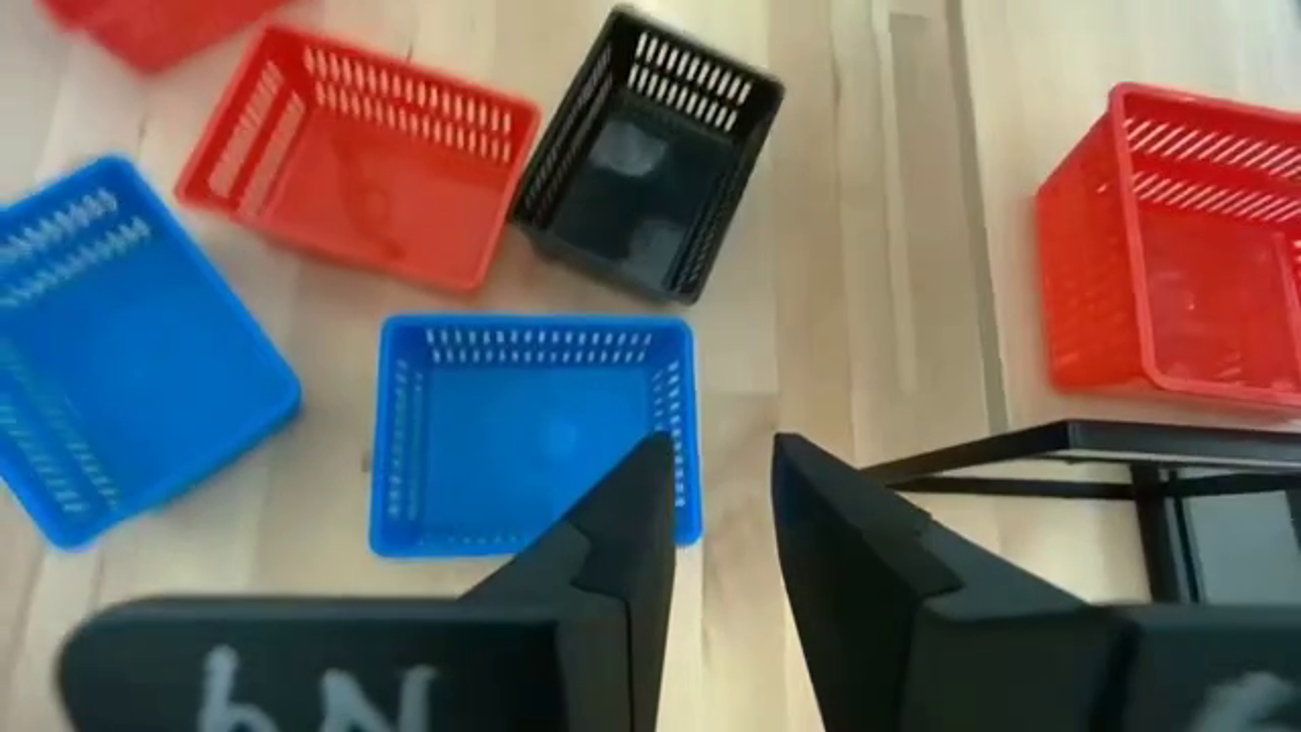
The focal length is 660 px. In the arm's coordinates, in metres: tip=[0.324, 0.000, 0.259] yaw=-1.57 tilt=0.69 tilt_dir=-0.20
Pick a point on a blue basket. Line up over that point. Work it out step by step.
Blue basket: at (525, 397)
Where the gripper would land: (587, 550)
Offset right in the picture ≈ -0.039 m
Offset up in the picture ≈ 0.084 m
Picture right, in the arm's axes = (cos(yaw), sin(yaw)) = (cos(-1.57), sin(-1.57)) = (0.001, -1.000)
Picture up, in the arm's axes = (-sin(yaw), cos(yaw)) = (1.000, 0.001)
Move = offset right × picture right + offset up × picture up = -0.039 × (0.001, -1.000) + 0.084 × (1.000, 0.001) = (0.084, 0.039) m
Target = tip + move = (0.324, 0.000) + (0.084, 0.039) = (0.408, 0.039) m
Length of the move = √(0.084² + 0.039²) = 0.093 m
Lined up before moving (within 0.02 m)? 0.093 ≥ 0.02, so no
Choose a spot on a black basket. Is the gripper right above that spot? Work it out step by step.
Black basket: at (657, 131)
Where the gripper would land: (587, 550)
Offset right in the picture ≈ 0.036 m
Offset up in the picture ≈ 0.271 m
Picture right, in the arm's axes = (cos(yaw), sin(yaw)) = (cos(-1.57), sin(-1.57)) = (0.001, -1.000)
Picture up, in the arm's axes = (-sin(yaw), cos(yaw)) = (1.000, 0.001)
Move = offset right × picture right + offset up × picture up = 0.036 × (0.001, -1.000) + 0.271 × (1.000, 0.001) = (0.271, -0.036) m
Target = tip + move = (0.324, 0.000) + (0.271, -0.036) = (0.595, -0.036) m
Length of the move = √(0.271² + (-0.036)²) = 0.273 m
Lined up (within 0.02 m)? 0.273 ≥ 0.02, so no
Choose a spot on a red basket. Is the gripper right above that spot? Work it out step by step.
Red basket: at (358, 155)
Where the gripper would land: (587, 550)
Offset right in the picture ≈ -0.149 m
Offset up in the picture ≈ 0.229 m
Picture right, in the arm's axes = (cos(yaw), sin(yaw)) = (cos(-1.57), sin(-1.57)) = (0.001, -1.000)
Picture up, in the arm's axes = (-sin(yaw), cos(yaw)) = (1.000, 0.001)
Move = offset right × picture right + offset up × picture up = -0.149 × (0.001, -1.000) + 0.229 × (1.000, 0.001) = (0.229, 0.149) m
Target = tip + move = (0.324, 0.000) + (0.229, 0.149) = (0.553, 0.149) m
Length of the move = √(0.229² + 0.149²) = 0.273 m
Lined up (within 0.02 m)? 0.273 ≥ 0.02, so no
